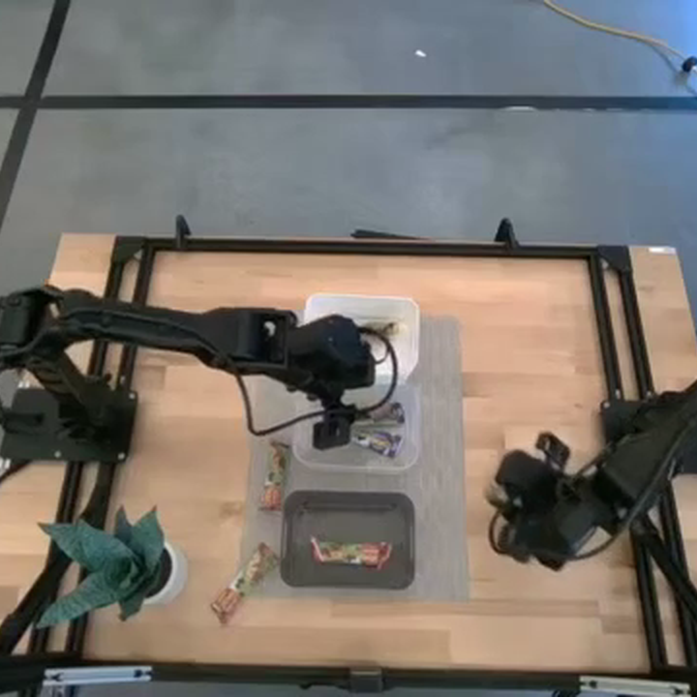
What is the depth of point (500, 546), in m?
0.812
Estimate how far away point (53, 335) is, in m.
0.667
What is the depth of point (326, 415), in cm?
82.6
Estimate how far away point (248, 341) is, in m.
0.720
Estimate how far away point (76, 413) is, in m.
0.896
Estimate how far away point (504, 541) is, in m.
0.809
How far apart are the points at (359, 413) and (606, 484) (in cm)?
33.5
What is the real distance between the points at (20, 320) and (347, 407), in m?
0.409
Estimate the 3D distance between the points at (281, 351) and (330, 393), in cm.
12.7
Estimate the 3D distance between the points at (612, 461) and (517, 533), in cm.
17.8
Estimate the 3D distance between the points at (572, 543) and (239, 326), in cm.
45.9
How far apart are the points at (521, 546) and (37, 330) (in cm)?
65.4
